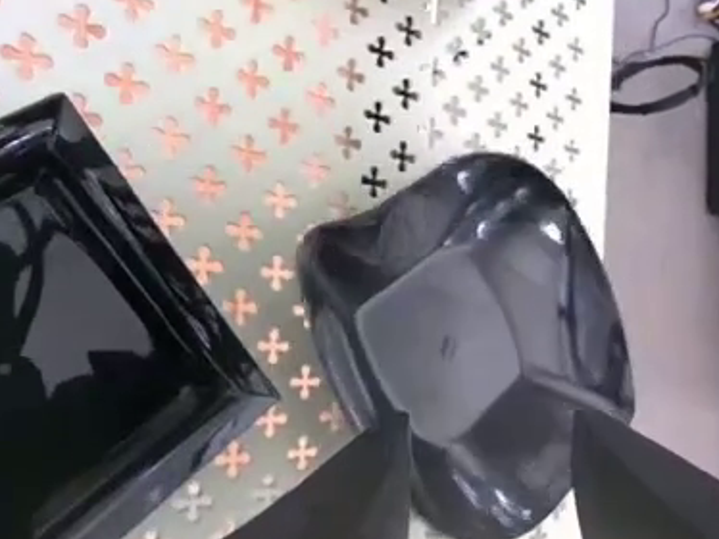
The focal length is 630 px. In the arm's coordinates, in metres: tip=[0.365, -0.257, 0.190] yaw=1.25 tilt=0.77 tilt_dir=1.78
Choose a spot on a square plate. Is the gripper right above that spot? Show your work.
Square plate: pixel (10, 335)
Spot straight below the gripper: (422, 421)
Gap right in the picture ≈ -0.067 m
Gap up in the picture ≈ 0.017 m
Picture right, in the arm's axes = (cos(yaw), sin(yaw)) = (cos(1.25), sin(1.25)) = (0.315, 0.949)
Picture up, in the arm's axes = (-sin(yaw), cos(yaw)) = (-0.949, 0.315)
Move = gap right × picture right + gap up × picture up = -0.067 × (0.315, 0.949) + 0.017 × (-0.949, 0.315) = (-0.037, -0.058) m
New position = tip + move = (0.365, -0.257) + (-0.037, -0.058) = (0.328, -0.315) m
Length of the move = √((-0.037)² + (-0.058)²) = 0.069 m
Lined up (within 0.02 m)? 0.069 ≥ 0.02, so no
